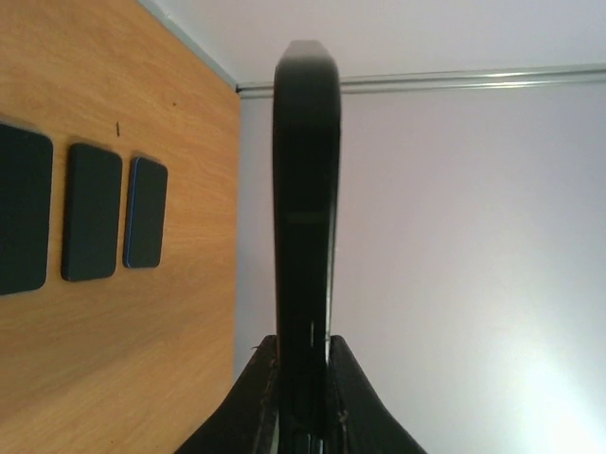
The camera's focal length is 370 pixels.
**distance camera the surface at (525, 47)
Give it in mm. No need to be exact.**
628

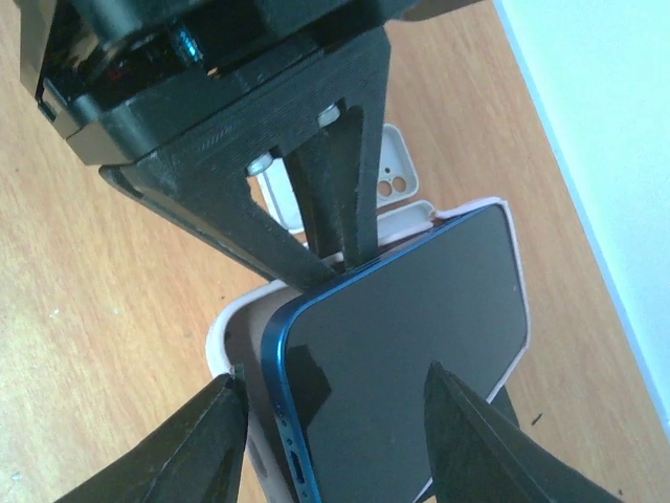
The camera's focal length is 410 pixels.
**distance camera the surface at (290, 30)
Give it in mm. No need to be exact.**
63

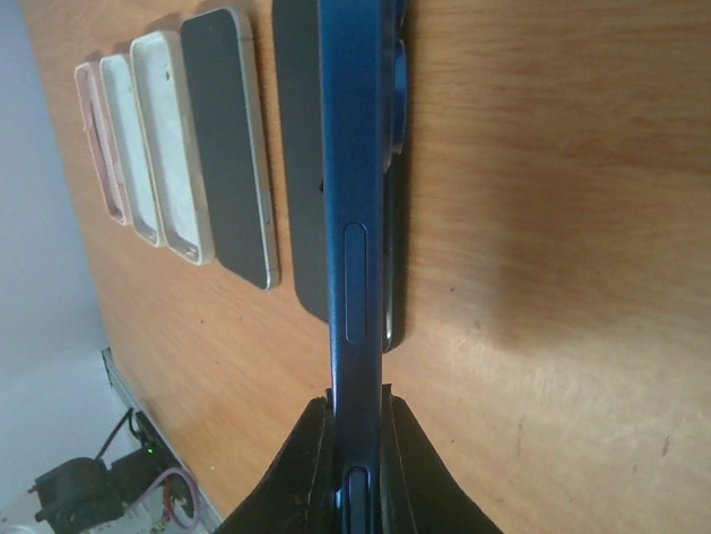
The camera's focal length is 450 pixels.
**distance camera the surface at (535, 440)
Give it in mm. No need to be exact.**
152

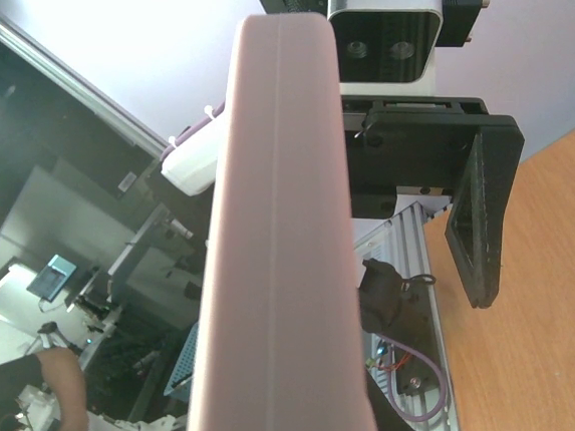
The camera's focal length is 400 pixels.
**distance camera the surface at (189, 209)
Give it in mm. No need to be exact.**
491

